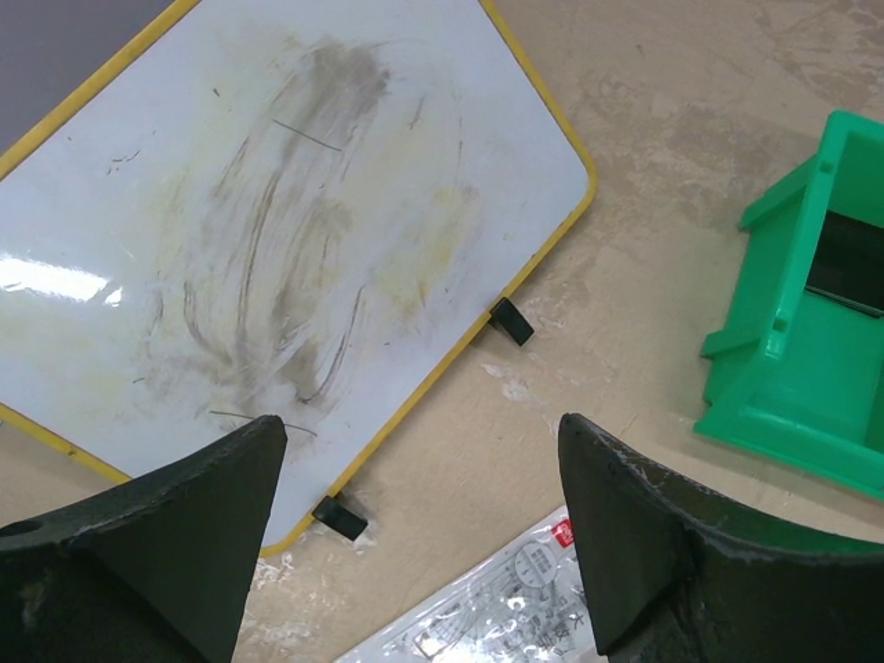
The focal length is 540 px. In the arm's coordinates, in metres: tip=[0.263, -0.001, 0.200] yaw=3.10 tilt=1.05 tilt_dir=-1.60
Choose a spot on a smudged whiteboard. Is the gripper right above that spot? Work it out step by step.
Smudged whiteboard: pixel (296, 200)
Going straight down, the gripper lands at: (439, 441)
Gap right in the picture: about -0.066 m
Gap up in the picture: about 0.111 m
Picture right, in the arm's axes = (cos(yaw), sin(yaw)) = (cos(3.10), sin(3.10)) = (-0.999, 0.042)
Picture up, in the arm's axes = (-sin(yaw), cos(yaw)) = (-0.042, -0.999)
Move = gap right * picture right + gap up * picture up = -0.066 * (-0.999, 0.042) + 0.111 * (-0.042, -0.999) = (0.061, -0.114) m
New position = tip + move = (0.263, -0.001) + (0.061, -0.114) = (0.324, -0.115) m
Length of the move = sqrt(0.061^2 + (-0.114)^2) = 0.129 m
Lined up (within 0.02 m)? 0.129 >= 0.02, so no
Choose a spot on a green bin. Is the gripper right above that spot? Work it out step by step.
Green bin: pixel (793, 394)
Going straight down, the gripper lands at: (439, 441)
Gap right in the picture: about 0.221 m
Gap up in the picture: about 0.027 m
Picture right, in the arm's axes = (cos(yaw), sin(yaw)) = (cos(3.10), sin(3.10)) = (-0.999, 0.042)
Picture up, in the arm's axes = (-sin(yaw), cos(yaw)) = (-0.042, -0.999)
Move = gap right * picture right + gap up * picture up = 0.221 * (-0.999, 0.042) + 0.027 * (-0.042, -0.999) = (-0.222, -0.018) m
New position = tip + move = (0.263, -0.001) + (-0.222, -0.018) = (0.041, -0.019) m
Length of the move = sqrt((-0.222)^2 + (-0.018)^2) = 0.223 m
Lined up (within 0.02 m)? 0.223 >= 0.02, so no
